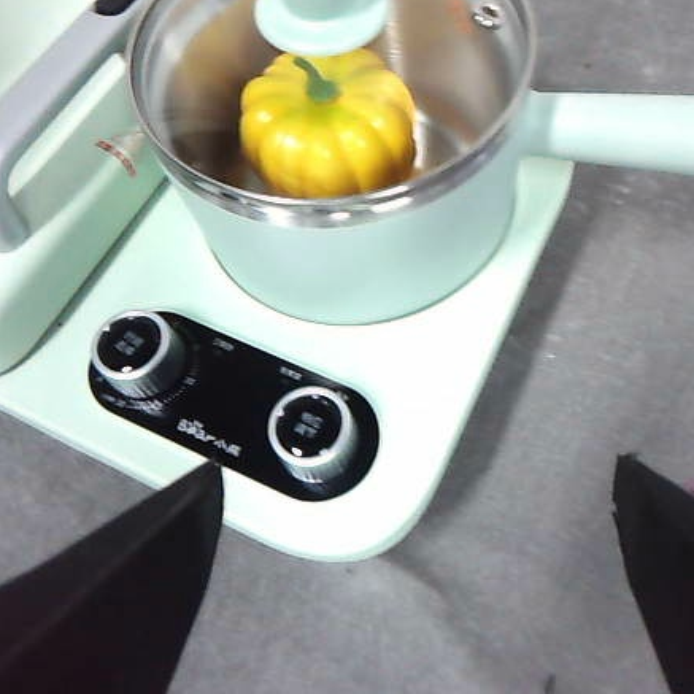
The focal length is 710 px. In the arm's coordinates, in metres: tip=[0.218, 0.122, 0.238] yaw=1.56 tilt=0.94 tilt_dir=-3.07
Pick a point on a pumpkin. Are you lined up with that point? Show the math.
Pumpkin: pixel (329, 123)
Going straight down, the gripper lands at: (471, 653)
Error right in the picture ≈ -0.050 m
Error up in the picture ≈ 0.195 m
Picture right, in the arm's axes = (cos(yaw), sin(yaw)) = (cos(1.56), sin(1.56)) = (0.011, 1.000)
Picture up, in the arm's axes = (-sin(yaw), cos(yaw)) = (-1.000, 0.011)
Move = error right * picture right + error up * picture up = -0.050 * (0.011, 1.000) + 0.195 * (-1.000, 0.011) = (-0.196, -0.048) m
Target = tip + move = (0.218, 0.122) + (-0.196, -0.048) = (0.022, 0.074) m
Length of the move = sqrt((-0.196)^2 + (-0.048)^2) = 0.202 m
Lined up (within 0.02 m)? 0.202 >= 0.02, so no
